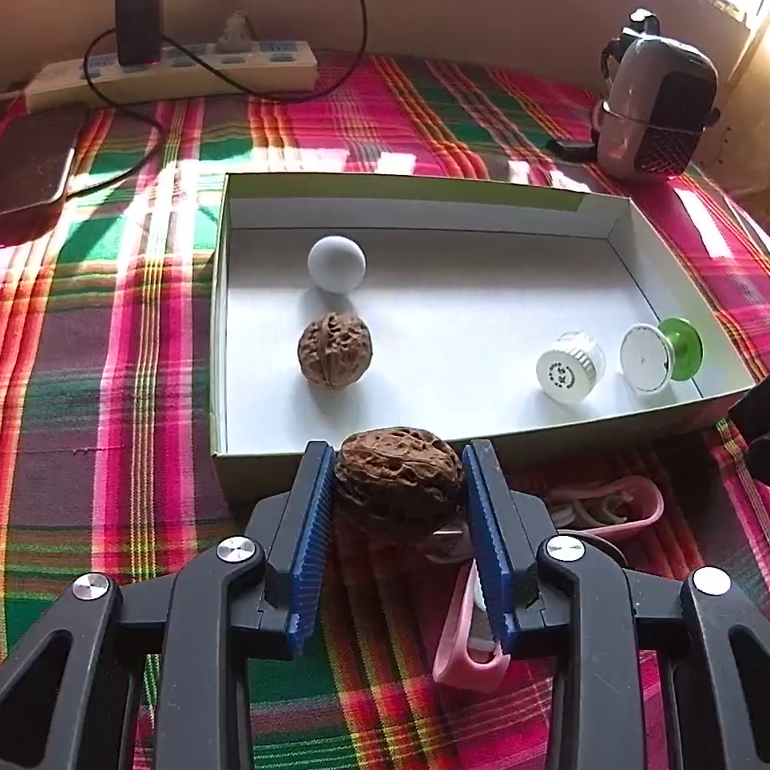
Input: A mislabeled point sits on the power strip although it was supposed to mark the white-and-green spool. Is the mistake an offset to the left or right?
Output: left
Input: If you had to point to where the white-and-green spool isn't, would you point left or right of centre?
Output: left
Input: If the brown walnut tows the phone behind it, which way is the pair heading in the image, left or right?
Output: right
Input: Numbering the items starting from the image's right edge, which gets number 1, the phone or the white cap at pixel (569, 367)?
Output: the white cap
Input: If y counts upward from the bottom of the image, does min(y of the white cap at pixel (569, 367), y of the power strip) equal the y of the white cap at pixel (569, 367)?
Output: yes
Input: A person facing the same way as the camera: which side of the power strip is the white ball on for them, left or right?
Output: right
